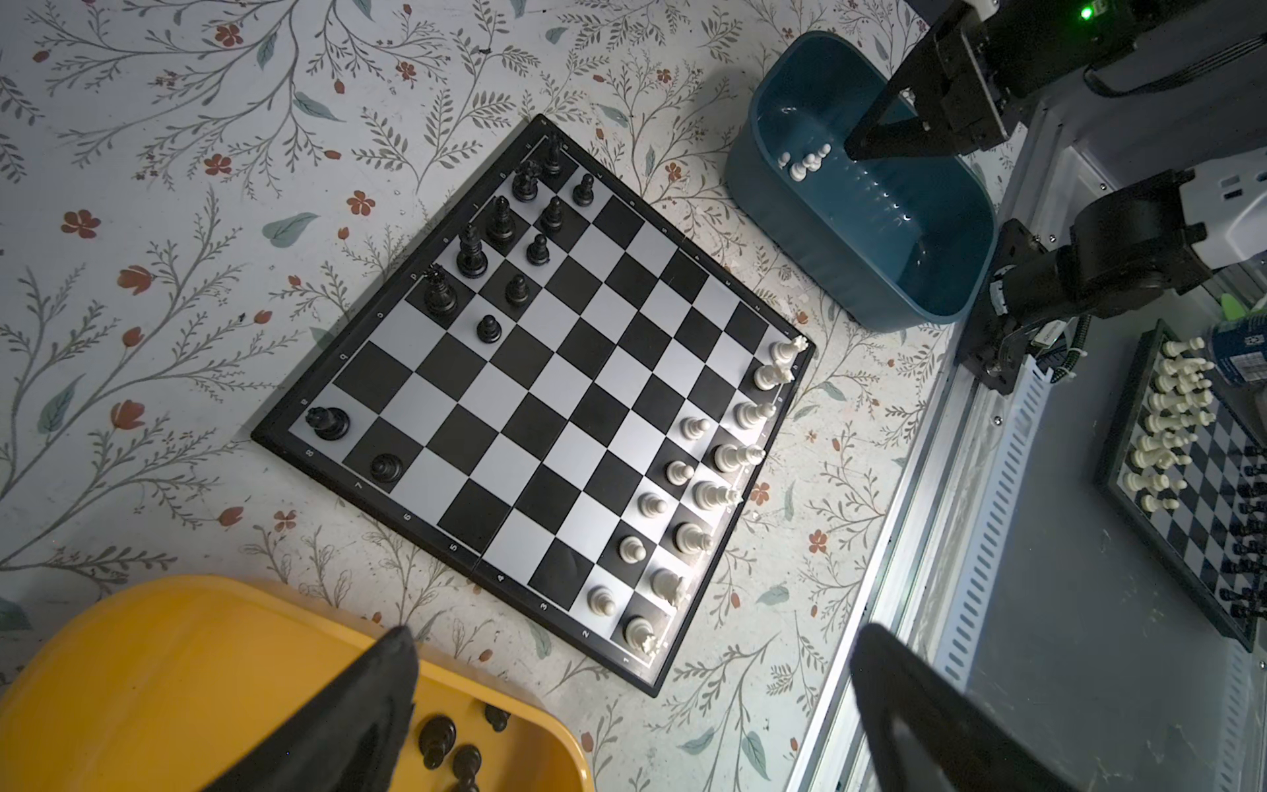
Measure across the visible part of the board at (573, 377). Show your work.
Physical size: about 27.8 cm
Edge pixels: (452, 566), (672, 225)
Size in the image = sqrt((672 - 452)^2 + (566 - 225)^2) = 406 px
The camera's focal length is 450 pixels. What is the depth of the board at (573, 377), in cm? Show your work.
Depth = focal length * physical size / size in the image = 450 * 27.8 / 406 = 30.8 cm
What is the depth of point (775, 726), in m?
0.326
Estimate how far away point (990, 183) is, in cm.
51.6
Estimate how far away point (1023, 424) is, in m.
0.463
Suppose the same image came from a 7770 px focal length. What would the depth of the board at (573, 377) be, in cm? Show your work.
Depth = focal length * physical size / size in the image = 7770 * 27.8 / 406 = 532.0 cm
